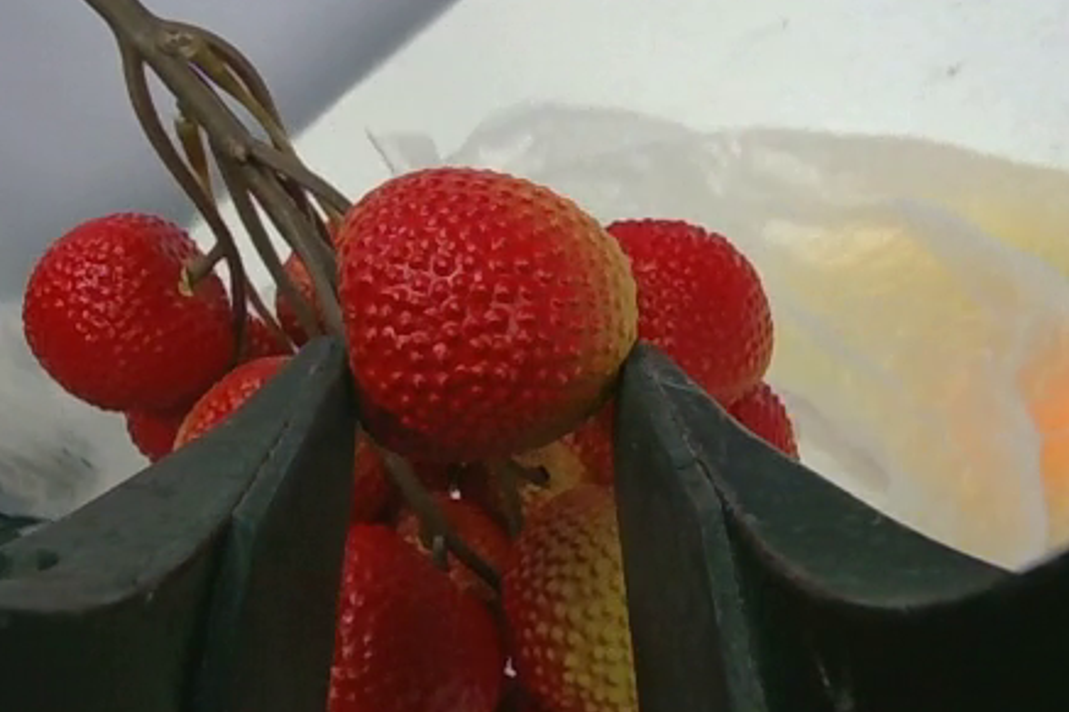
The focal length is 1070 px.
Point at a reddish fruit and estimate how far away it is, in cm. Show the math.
Pixel: (125, 324)
Edges: (50, 373), (186, 278)
Size in the image = sqrt((186 - 50)^2 + (373 - 278)^2) = 166 px
Physical size: about 2.9 cm
Depth = focal length * physical size / size in the image = 1070 * 2.9 / 166 = 18.7 cm
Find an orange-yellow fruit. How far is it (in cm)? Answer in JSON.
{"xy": [566, 585], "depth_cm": 15.4}
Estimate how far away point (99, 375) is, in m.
0.187
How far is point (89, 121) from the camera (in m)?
0.643
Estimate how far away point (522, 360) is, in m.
0.123
